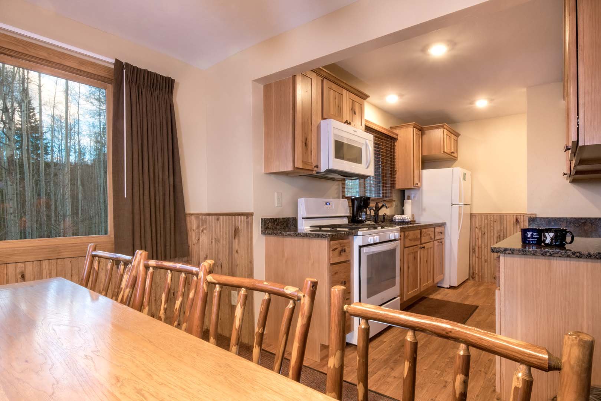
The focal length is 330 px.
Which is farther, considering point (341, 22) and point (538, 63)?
point (538, 63)

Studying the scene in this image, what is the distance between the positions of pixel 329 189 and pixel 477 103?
231cm

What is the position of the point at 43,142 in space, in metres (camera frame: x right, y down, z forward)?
(-1.63, -0.37, 2.12)

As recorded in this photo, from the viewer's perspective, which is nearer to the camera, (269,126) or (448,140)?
(269,126)

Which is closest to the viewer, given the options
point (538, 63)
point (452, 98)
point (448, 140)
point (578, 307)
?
point (578, 307)

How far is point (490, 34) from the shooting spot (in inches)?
101

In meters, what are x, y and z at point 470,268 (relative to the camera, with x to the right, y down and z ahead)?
(2.51, 1.00, 4.93)

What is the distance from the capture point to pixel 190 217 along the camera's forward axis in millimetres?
2881

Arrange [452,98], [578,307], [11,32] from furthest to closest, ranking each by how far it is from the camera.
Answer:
[452,98] → [11,32] → [578,307]

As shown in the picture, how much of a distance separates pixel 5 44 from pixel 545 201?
4.40m

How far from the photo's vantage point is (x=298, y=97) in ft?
8.50

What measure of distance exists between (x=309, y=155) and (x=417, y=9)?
124 cm

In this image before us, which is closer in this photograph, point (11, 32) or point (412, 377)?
point (412, 377)

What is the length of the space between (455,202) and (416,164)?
71 cm

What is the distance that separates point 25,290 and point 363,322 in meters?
1.41

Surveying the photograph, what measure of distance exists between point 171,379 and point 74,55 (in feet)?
7.97

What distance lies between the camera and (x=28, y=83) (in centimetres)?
207

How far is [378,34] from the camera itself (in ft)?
6.53

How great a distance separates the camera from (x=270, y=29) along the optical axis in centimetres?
240

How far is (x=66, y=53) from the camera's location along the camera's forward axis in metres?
2.21

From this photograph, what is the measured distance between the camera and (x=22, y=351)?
2.57 ft

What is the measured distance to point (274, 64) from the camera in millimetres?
2504

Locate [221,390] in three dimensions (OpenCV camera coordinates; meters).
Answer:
(-0.14, 0.34, 0.60)
